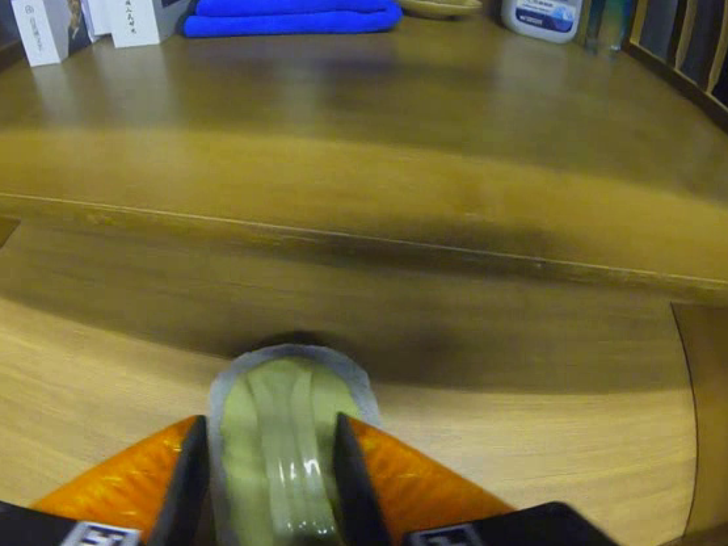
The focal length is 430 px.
Q1. Is pixel (381,152) nearer than 0.09 meters to the camera or not?
A1. Nope.

Q2. What's the range from the camera to the bench @ (350,143) (m)? Reply in plain English.
A2. It's about 0.135 meters away.

Q3. How far away from the viewer does the open drawer @ (63,379) sit (m)? Reply in plain English.
A3. 0.173 meters or so.

Q4. Say whether the pale green packet @ (273,446) is located less than 0.09 meters from the camera that shot this.
A4. Nope.

Q5. does pixel (580,118) exceed 0.1 meters in distance from the camera
A5. Yep.

Q6. Under 0.4 meters from the camera, pixel (167,410)?
A6. Yep.

Q7. Distance from camera to pixel (93,57) minus distance to pixel (478,481): what is it (m)? Reply in plain English.
A7. By about 0.026 meters.

